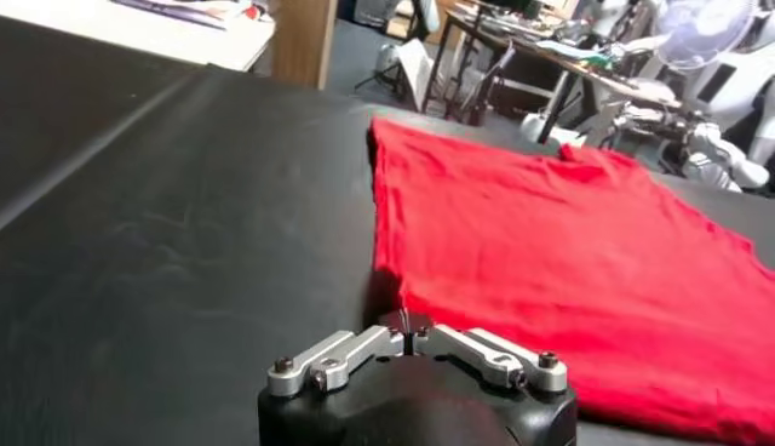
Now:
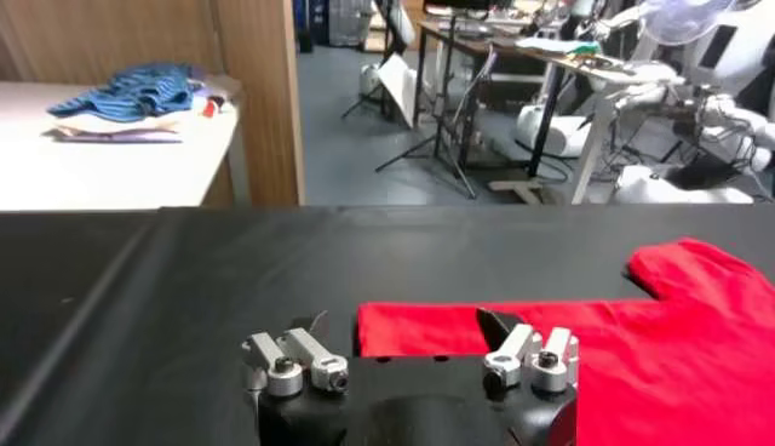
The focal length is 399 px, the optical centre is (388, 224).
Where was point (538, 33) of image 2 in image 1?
[557, 41]
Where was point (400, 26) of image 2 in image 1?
[427, 12]
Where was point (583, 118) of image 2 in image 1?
[579, 132]
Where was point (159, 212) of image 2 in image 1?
[206, 67]
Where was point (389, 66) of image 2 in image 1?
[409, 47]
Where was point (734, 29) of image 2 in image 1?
[733, 69]
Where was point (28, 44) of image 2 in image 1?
out of view
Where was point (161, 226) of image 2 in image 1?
[208, 76]
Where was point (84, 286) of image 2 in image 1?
[145, 93]
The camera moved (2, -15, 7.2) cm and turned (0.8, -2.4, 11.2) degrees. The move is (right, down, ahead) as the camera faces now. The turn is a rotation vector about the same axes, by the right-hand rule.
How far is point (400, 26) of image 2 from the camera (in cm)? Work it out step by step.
Match in image 1: (427, 12)
Lens distortion: small
Corrected for the turn = (427, 12) rotated by (-0.8, 2.4, -11.2) degrees = (402, 13)
Disparity in y = 13 - 26 = -13 px
Pixels from centre = 13 - 224 = -211 px
Depth = (focal length * move down - pixels from centre * move ahead) / disparity = (399 * (-15) - (-211) * 7.2) / (-13) = (-5985 - (-1519.2)) / (-13) = -4465.8 / (-13) = 343.5 cm
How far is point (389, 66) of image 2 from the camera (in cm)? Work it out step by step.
Match in image 1: (409, 47)
Lens distortion: small
Corrected for the turn = (409, 47) rotated by (-0.8, 2.4, -11.2) degrees = (391, 51)
Disparity in y = 51 - 66 = -15 px
Pixels from centre = 51 - 224 = -173 px
Depth = (focal length * move down - pixels from centre * move ahead) / disparity = (399 * (-15) - (-173) * 7.2) / (-15) = (-5985 - (-1245.6)) / (-15) = -4739.4 / (-15) = 316.0 cm
